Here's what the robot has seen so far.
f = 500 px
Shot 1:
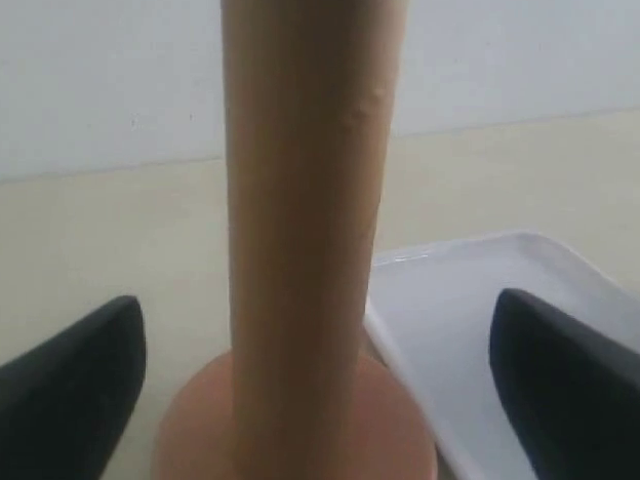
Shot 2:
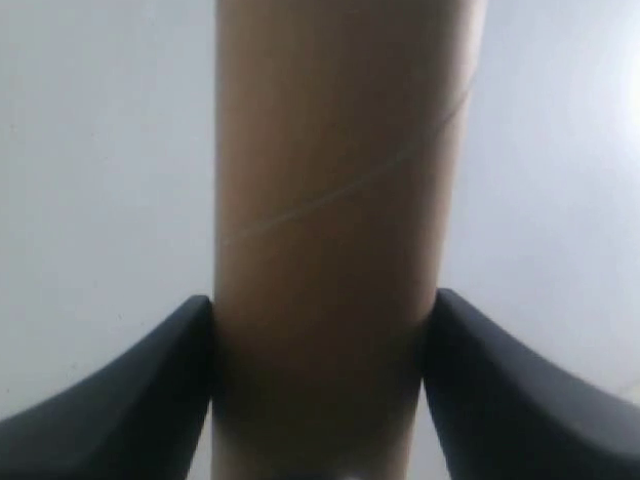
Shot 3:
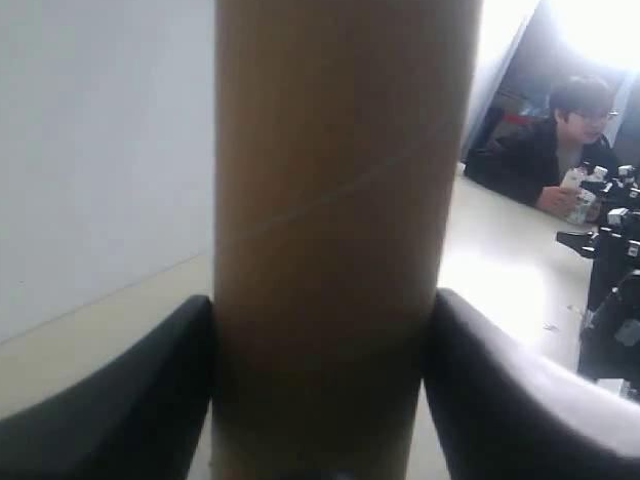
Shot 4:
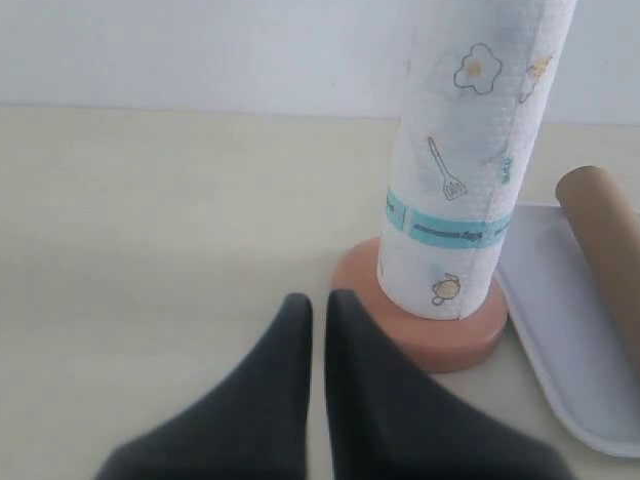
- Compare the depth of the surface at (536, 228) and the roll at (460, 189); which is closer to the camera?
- The roll at (460, 189).
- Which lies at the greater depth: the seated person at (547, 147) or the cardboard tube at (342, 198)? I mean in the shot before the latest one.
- The seated person.
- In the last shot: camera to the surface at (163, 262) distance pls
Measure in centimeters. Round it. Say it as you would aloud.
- Forty-two centimetres.
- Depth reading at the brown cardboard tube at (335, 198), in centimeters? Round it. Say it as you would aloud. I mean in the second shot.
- Nine centimetres.
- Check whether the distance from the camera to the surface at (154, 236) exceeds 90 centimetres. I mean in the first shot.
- Nope.
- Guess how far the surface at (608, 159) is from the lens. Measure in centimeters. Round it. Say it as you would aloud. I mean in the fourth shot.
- Sixty-three centimetres.
